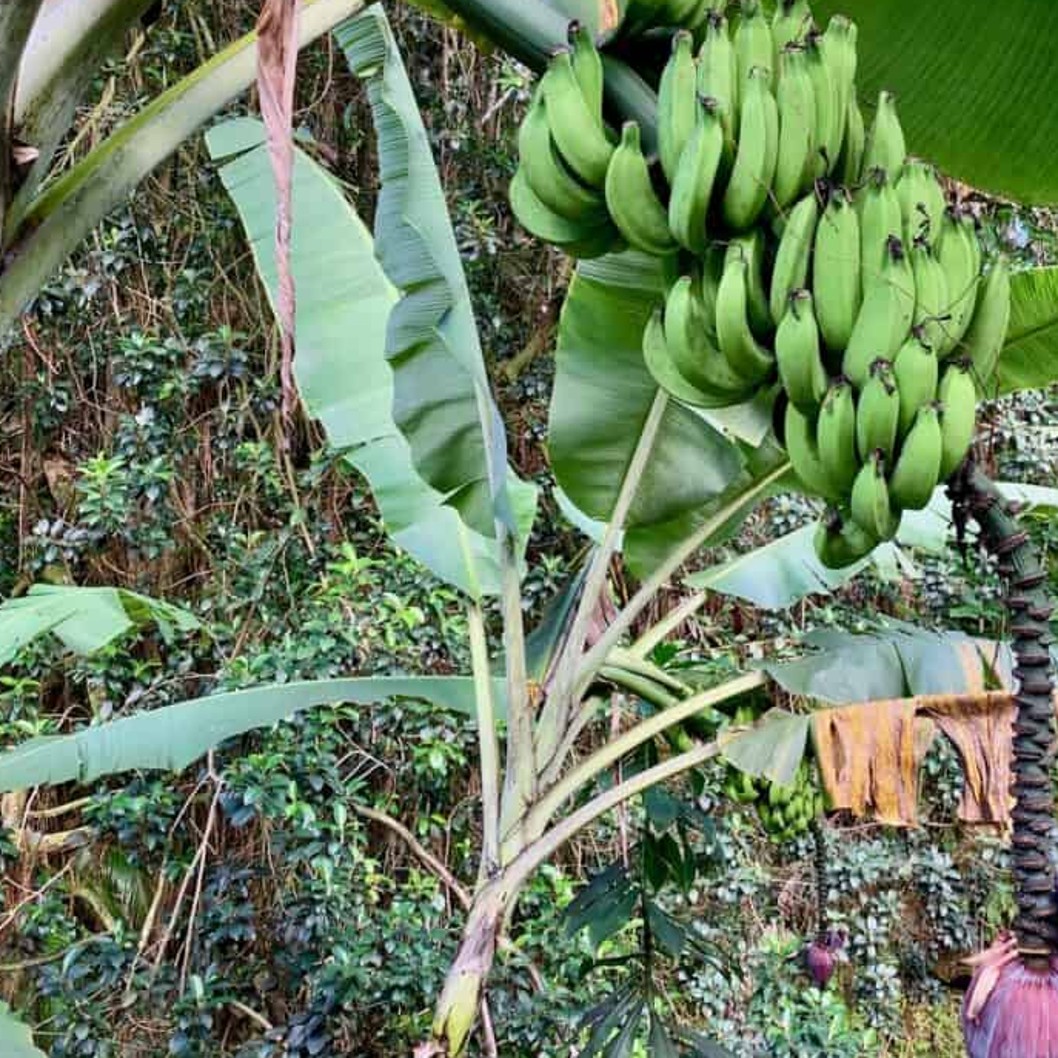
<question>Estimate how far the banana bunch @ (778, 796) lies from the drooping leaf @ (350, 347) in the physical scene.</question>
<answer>approximately 1.48 metres</answer>
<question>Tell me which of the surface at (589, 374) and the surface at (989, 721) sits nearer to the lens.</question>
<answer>the surface at (989, 721)</answer>
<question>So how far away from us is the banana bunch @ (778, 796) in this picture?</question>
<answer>approximately 3.83 metres</answer>
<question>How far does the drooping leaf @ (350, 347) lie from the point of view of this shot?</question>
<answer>approximately 3.93 metres</answer>
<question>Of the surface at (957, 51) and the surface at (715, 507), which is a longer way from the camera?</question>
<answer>the surface at (715, 507)</answer>
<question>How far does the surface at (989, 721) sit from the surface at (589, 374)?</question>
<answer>approximately 1.16 metres</answer>
